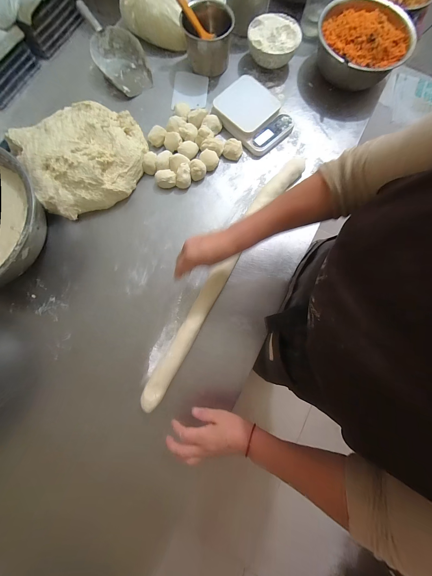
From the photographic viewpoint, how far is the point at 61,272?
0.548m

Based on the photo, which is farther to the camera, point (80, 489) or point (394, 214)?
point (80, 489)

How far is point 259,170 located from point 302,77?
0.316 m

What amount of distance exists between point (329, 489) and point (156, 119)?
2.877 ft

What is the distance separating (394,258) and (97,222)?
1.940ft

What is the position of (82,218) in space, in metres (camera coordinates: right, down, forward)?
(-0.327, -0.175, 0.557)

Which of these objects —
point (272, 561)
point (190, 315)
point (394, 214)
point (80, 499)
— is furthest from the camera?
point (272, 561)

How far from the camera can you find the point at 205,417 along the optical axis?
43.0 centimetres

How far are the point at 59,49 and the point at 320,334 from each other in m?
2.684

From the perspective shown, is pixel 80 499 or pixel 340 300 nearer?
pixel 340 300

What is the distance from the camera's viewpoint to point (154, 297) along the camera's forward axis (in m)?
0.526

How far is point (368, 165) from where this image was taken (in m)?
0.274

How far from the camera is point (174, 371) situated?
476 mm

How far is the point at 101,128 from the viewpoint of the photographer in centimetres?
50.8

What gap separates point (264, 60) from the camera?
572 millimetres

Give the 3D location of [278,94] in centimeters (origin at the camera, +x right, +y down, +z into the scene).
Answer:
(17.7, -55.1, 59.1)

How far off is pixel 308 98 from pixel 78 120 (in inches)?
24.04

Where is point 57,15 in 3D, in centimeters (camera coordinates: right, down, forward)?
(-111.6, -193.5, 152.4)

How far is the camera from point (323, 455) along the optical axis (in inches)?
14.09

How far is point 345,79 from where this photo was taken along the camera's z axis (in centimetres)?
54.9

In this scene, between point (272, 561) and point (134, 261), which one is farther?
point (272, 561)

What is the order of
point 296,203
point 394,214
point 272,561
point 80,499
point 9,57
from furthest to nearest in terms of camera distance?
point 9,57, point 272,561, point 80,499, point 296,203, point 394,214

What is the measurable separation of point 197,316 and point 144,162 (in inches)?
15.81
